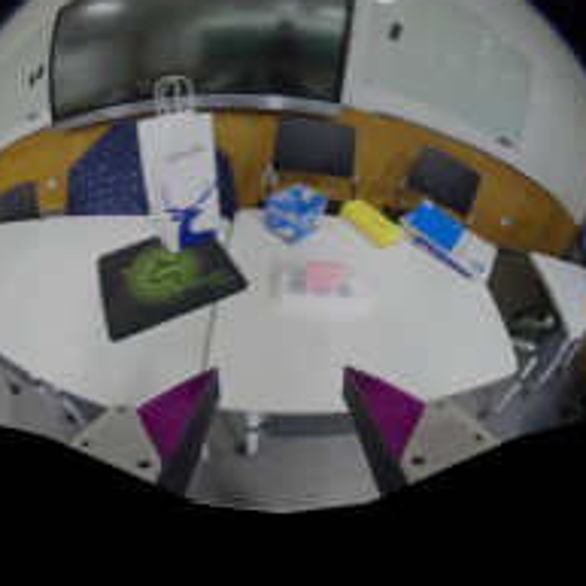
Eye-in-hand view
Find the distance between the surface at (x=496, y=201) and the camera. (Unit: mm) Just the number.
1722
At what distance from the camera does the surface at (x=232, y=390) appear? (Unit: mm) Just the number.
382
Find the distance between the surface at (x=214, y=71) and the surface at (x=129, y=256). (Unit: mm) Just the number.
1151
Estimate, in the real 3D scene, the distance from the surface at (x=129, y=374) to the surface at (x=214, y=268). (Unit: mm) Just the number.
275
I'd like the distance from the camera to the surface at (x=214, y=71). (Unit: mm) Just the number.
960
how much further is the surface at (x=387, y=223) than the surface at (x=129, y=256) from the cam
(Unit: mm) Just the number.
142
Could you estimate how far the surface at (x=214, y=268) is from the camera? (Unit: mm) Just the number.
530
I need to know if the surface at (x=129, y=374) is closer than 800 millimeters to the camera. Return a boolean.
True
